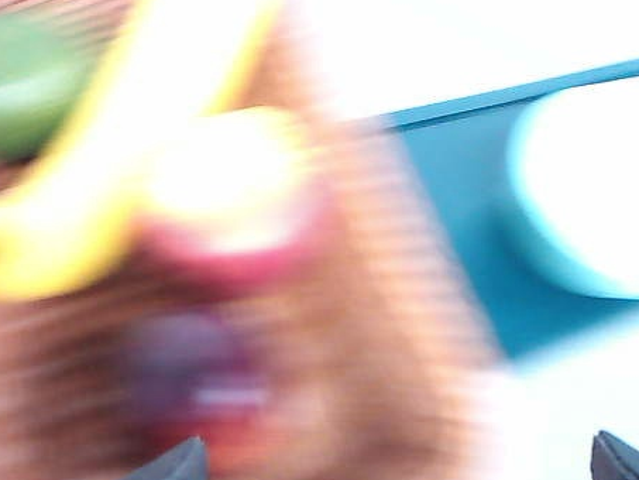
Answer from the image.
one word, left or right: which side of the banana is the basket @ (377,346) on in the picture?
right

which way to slide the green fruit @ (16,72) so it lines up with the gripper, left or right in the photo?
right

Does 0.22 meters of forward motion overshoot the basket @ (377,346), in terms of where the gripper's fingertips end up? (yes/no)
Yes.

Within the camera frame, is the banana situated up or down from the green fruit @ (16,72)?
down

On the screen, to get to the basket @ (377,346), which vertical direction does the banana need to take?
down

